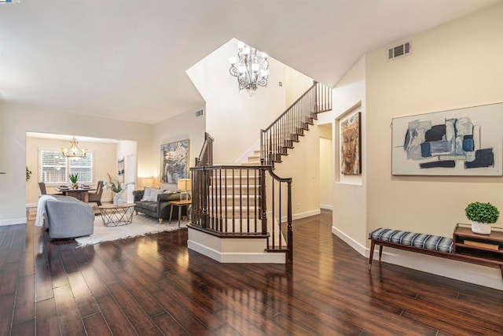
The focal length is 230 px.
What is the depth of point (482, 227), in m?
2.449
